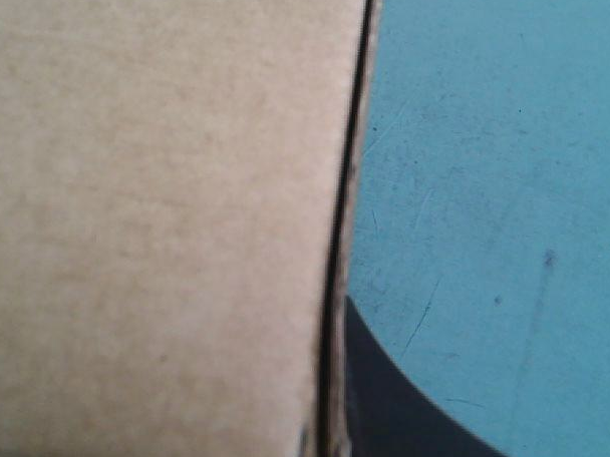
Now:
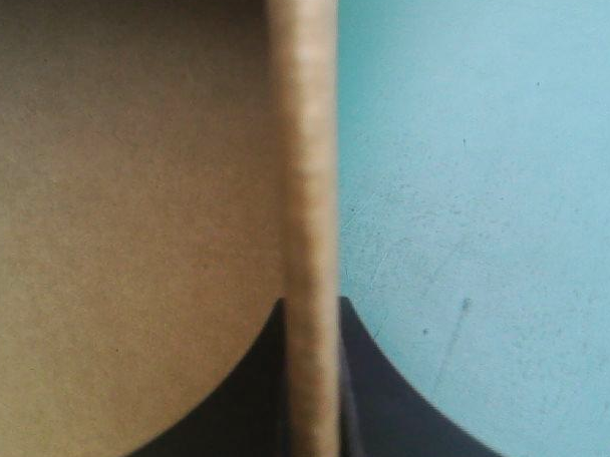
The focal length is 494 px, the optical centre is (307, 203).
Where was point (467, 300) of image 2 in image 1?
[549, 253]
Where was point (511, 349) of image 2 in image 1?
out of view
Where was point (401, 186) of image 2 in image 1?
[442, 97]
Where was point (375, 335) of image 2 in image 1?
[426, 309]
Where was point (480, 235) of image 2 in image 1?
[557, 162]
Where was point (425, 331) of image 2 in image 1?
[497, 299]
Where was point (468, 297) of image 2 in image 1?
[550, 248]
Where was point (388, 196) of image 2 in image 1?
[425, 110]
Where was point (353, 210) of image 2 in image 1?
[377, 130]
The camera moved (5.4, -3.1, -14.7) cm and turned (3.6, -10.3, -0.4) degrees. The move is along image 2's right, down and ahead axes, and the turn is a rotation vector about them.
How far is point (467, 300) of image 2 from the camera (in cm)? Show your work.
In image 1: (549, 253)
Lens distortion: small
Corrected for the turn = (549, 253) rotated by (-3.6, 10.3, 0.4) degrees = (674, 295)
Parallax in x = 674 - 467 = 207 px
Pixels from centre = 674 - 307 = 367 px
Depth = (focal length * move right - pixels from centre * move ahead) / parallax = (494 * 5.4 - 367 * (-14.7)) / 207 = (2667.6 - (-5394.9)) / 207 = 8062.5 / 207 = 38.9 cm
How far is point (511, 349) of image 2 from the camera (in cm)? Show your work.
In image 1: out of view, so can't triangulate
Estimated depth: about 37.0 cm
